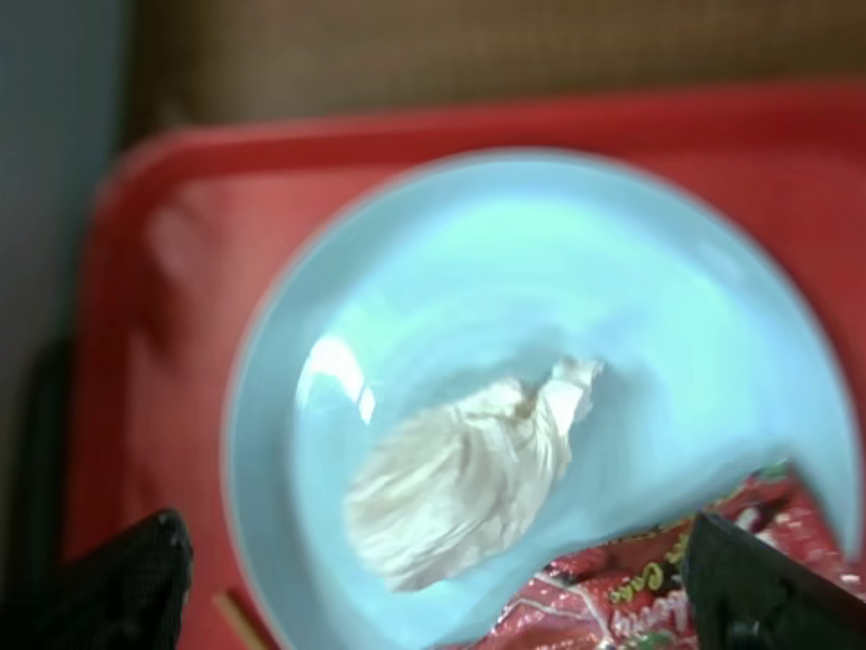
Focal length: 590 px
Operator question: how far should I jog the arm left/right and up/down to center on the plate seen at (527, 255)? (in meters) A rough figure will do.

Right: 0.03 m; up: 0.01 m

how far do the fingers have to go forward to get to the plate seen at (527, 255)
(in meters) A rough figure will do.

0.10 m

